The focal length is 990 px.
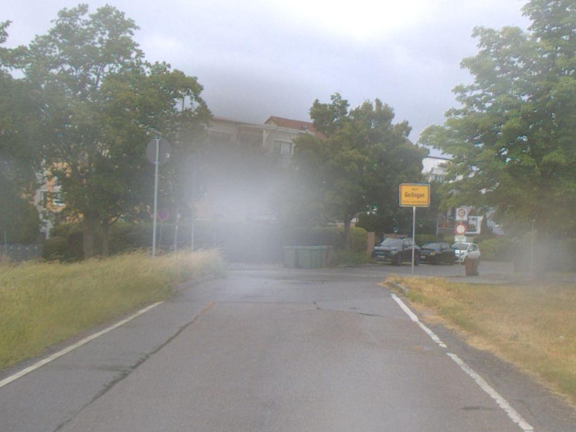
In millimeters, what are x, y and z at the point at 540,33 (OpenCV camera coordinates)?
(8332, -5739, 32231)

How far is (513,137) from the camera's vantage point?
30031mm

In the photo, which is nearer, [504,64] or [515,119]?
[515,119]

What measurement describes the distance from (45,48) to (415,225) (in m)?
37.7

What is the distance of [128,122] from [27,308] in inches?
956

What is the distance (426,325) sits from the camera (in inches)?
588

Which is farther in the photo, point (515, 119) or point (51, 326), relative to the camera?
point (515, 119)

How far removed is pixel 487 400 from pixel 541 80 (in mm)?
24745

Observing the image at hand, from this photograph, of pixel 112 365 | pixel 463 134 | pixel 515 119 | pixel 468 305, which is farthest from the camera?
pixel 463 134

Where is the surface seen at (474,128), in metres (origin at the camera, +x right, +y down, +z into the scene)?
(5.83, -2.64, 30.79)

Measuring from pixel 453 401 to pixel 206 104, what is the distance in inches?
1270

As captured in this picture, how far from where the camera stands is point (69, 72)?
3804 centimetres

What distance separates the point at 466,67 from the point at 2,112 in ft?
57.9

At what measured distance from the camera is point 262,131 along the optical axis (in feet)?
227

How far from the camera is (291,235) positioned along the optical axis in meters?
56.2

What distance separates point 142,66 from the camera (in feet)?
128

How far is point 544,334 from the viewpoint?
44.3 ft

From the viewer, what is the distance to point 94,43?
39.6 metres

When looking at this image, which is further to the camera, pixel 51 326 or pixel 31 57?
pixel 31 57

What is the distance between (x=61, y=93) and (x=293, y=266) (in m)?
16.6

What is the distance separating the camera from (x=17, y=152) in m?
42.0

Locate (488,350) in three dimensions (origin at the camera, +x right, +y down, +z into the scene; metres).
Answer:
(2.51, 1.60, 12.28)

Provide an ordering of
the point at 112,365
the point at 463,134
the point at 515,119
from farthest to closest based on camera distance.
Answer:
the point at 463,134
the point at 515,119
the point at 112,365
